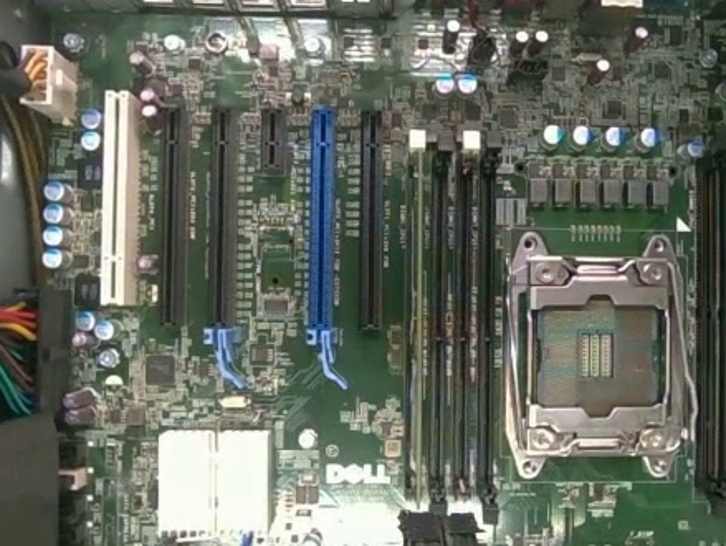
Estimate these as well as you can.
Q: Depth to point 243,477, please.
a: 26.6 cm b: 48.7 cm c: 89.0 cm
A: a
Q: Could you estimate how far point 129,426 is from the camera?
a: 13.4 cm b: 27.7 cm c: 3.1 cm d: 6.4 cm
A: b
Q: How far off is point 238,106 from point 396,230?
a: 18.3 cm b: 39.3 cm c: 84.6 cm d: 8.5 cm
A: d
Q: distance camera point 37,381
a: 15.6 cm b: 25.6 cm
A: b
Q: how far away is point 396,230 from the camera in this shot
a: 12.0 cm b: 27.8 cm c: 18.2 cm
A: b
Q: Estimate depth: point 20,151.
a: 10.4 cm b: 27.3 cm c: 6.4 cm d: 16.9 cm
A: b
Q: Roughly how far is point 698,146 from point 37,381 in the actual scene?
a: 28.4 cm b: 11.0 cm c: 45.8 cm d: 17.7 cm
A: a
